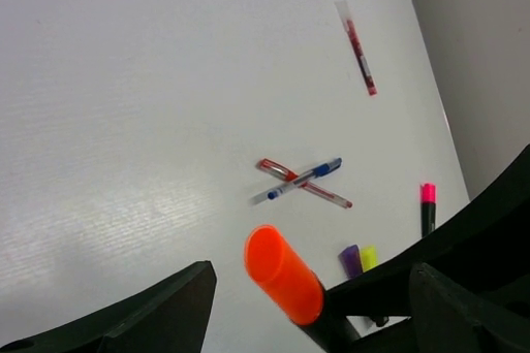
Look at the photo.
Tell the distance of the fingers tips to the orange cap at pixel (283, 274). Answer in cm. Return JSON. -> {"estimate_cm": 1.8}
